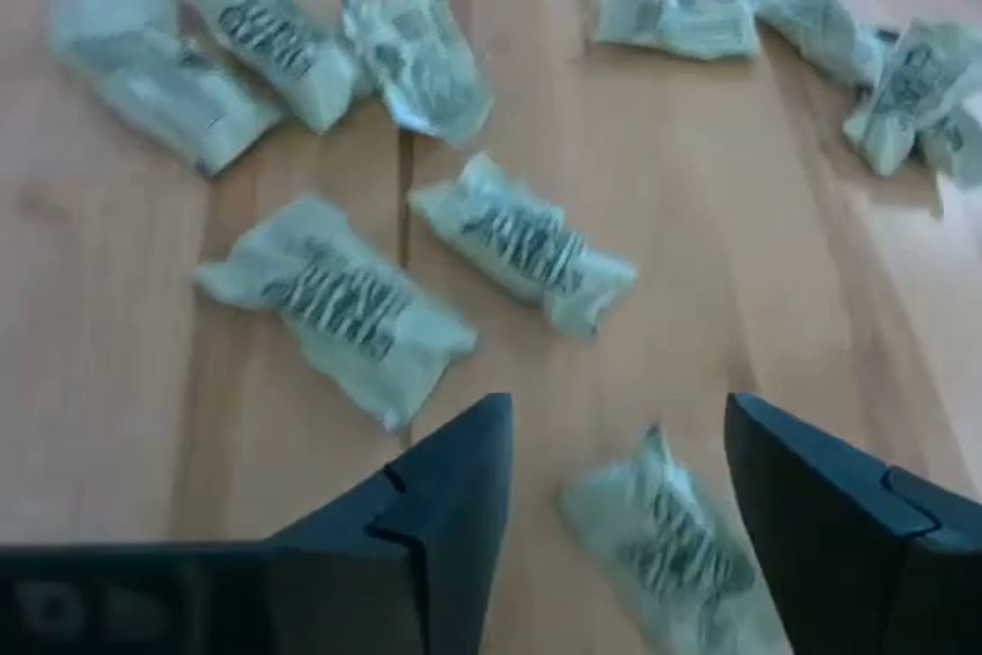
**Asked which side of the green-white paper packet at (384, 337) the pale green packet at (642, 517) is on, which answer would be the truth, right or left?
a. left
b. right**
b.

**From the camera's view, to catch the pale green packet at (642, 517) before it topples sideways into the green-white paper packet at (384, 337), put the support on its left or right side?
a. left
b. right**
a.

